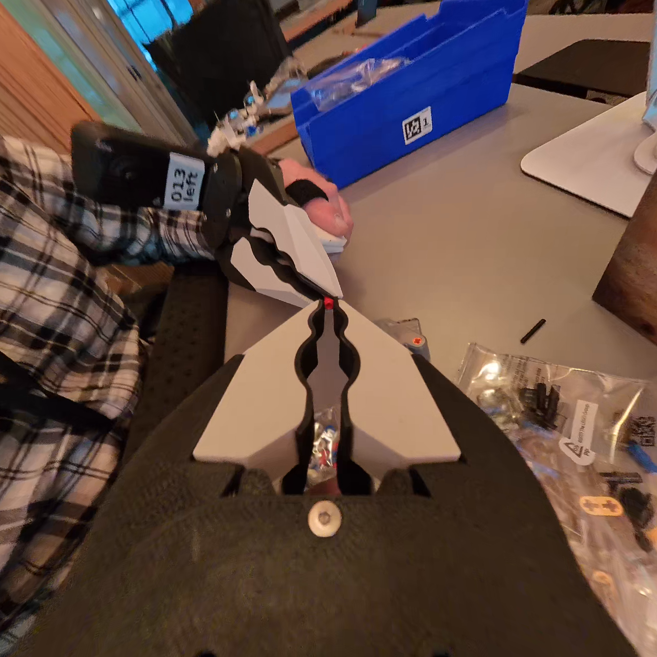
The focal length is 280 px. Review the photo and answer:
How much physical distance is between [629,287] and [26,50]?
36.08 inches

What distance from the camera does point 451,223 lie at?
0.968ft

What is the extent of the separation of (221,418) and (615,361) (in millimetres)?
227

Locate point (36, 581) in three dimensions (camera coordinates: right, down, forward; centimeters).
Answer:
(-23.7, 20.5, 22.3)

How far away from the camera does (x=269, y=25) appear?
84.3 cm

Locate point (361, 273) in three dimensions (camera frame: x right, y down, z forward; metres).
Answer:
(0.036, -0.060, 0.305)

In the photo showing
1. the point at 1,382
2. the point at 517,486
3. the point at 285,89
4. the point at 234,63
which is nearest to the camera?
the point at 517,486

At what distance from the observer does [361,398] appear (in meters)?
0.079

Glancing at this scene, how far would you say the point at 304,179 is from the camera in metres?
0.198

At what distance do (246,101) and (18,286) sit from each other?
767 mm

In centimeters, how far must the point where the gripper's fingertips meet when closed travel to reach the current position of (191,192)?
15.8

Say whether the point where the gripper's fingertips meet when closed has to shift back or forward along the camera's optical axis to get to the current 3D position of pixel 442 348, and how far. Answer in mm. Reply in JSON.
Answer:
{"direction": "forward", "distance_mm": 65}

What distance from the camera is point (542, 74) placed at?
39.5 cm

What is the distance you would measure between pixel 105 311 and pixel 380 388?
0.367m

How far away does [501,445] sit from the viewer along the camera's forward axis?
0.067 meters

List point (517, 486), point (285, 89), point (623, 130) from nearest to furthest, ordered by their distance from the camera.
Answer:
point (517, 486), point (623, 130), point (285, 89)

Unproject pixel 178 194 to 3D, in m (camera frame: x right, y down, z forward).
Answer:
(-0.115, -0.102, 0.210)

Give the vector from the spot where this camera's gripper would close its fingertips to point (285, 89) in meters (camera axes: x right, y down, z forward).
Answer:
(-0.115, -0.627, 0.587)

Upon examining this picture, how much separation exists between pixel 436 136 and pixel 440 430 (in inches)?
18.52

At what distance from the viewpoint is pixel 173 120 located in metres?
4.428

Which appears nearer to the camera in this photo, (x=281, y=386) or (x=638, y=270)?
(x=281, y=386)

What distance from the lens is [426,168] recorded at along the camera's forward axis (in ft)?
1.227

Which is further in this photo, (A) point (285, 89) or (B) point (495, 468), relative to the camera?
(A) point (285, 89)

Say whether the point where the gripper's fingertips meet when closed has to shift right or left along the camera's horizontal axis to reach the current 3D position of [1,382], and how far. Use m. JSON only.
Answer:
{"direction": "left", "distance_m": 0.260}

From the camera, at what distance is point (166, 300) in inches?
15.61

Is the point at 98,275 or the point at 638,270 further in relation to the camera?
the point at 98,275
